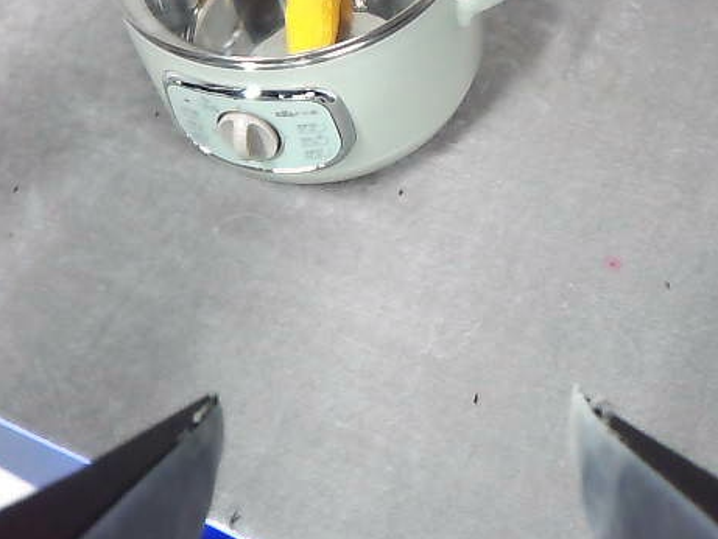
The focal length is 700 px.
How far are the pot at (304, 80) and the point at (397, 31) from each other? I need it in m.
0.061
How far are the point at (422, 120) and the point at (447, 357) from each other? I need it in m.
0.162
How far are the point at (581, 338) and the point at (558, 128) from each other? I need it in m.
0.167
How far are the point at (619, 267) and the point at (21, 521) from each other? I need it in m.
0.432
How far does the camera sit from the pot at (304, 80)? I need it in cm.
41.4
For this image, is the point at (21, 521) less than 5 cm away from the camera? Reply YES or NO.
NO
